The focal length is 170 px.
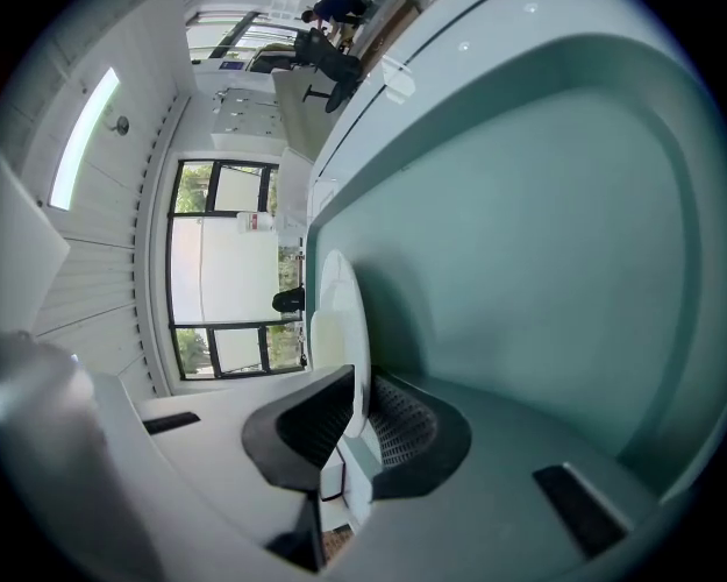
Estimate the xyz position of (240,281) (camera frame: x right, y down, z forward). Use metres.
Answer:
(-1.909, -0.141, 2.393)

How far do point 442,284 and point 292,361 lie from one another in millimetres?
3418

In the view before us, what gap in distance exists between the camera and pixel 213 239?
2.127 metres

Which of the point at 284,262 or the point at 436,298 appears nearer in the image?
the point at 436,298

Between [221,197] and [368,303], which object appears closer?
[368,303]

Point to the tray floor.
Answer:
(551, 282)

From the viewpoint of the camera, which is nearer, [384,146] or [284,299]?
[384,146]

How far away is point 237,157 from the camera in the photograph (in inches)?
78.49

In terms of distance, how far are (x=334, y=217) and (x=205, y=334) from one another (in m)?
3.249

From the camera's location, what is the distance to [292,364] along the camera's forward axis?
2969 millimetres

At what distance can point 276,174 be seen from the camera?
8.114 ft

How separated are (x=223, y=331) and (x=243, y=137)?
2845mm

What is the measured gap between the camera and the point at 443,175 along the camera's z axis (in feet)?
0.235

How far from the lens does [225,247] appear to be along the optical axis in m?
2.231

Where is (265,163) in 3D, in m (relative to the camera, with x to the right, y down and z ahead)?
(-1.627, -2.111, 2.294)

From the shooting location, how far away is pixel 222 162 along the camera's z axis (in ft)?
6.437

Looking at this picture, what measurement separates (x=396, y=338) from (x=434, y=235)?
0.219 feet

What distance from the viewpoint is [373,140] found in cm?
12.5
